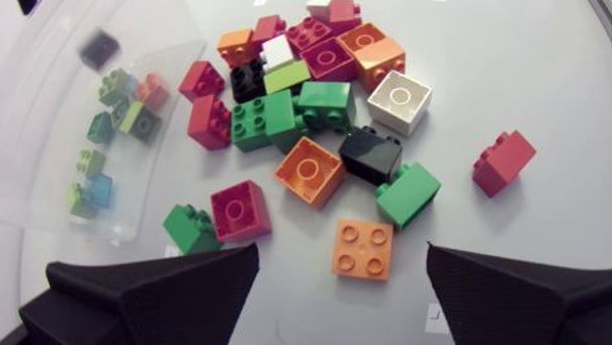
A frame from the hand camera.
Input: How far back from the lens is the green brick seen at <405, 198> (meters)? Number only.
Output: 0.144
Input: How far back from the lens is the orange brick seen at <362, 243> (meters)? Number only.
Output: 0.153
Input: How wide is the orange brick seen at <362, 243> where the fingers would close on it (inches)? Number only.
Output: 1.2
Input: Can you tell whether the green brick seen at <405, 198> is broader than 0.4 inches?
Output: Yes.
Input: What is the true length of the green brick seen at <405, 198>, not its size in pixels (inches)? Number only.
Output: 1.3
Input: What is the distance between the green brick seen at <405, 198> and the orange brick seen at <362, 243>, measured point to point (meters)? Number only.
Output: 0.034
